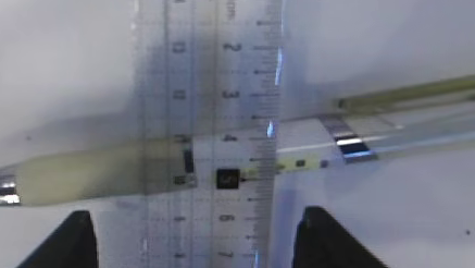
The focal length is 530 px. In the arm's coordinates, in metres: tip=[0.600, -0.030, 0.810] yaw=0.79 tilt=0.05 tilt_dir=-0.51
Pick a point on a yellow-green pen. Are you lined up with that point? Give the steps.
Yellow-green pen: pixel (121, 172)
Going straight down, the gripper lands at: (193, 220)
Offset right in the image: about -0.016 m
Offset up in the image: about 0.012 m
Image right, in the arm's axes = (cos(yaw), sin(yaw)) = (cos(0.79), sin(0.79)) = (0.704, 0.710)
Image up, in the arm's axes = (-sin(yaw), cos(yaw)) = (-0.710, 0.704)
Move = offset right * image right + offset up * image up = -0.016 * (0.704, 0.710) + 0.012 * (-0.710, 0.704) = (-0.020, -0.003) m
Target = tip + move = (0.600, -0.030) + (-0.020, -0.003) = (0.580, -0.033) m
Distance to move = sqrt((-0.020)^2 + (-0.003)^2) = 0.02022 m
Lined up (within 0.02 m)? 0.02022 >= 0.02, so no
